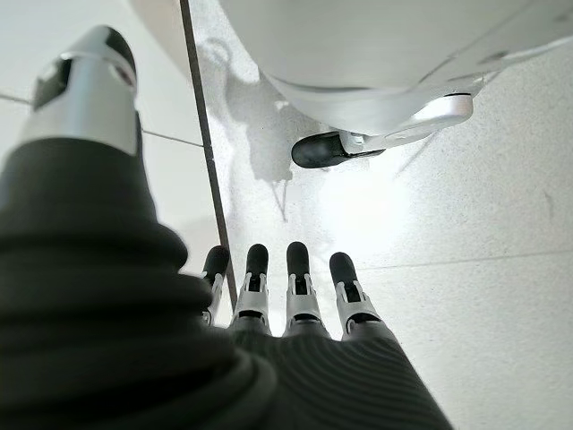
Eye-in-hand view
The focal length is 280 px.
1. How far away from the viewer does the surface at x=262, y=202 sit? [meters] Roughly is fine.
0.62 meters from the camera.
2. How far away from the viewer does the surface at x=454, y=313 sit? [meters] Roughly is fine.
0.57 meters from the camera.
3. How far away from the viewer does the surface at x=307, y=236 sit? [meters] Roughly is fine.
0.61 meters from the camera.
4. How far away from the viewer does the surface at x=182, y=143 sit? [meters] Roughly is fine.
0.47 meters from the camera.
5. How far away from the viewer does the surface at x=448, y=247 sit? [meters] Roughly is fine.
0.57 meters from the camera.
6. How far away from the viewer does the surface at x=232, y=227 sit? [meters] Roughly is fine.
0.64 meters from the camera.
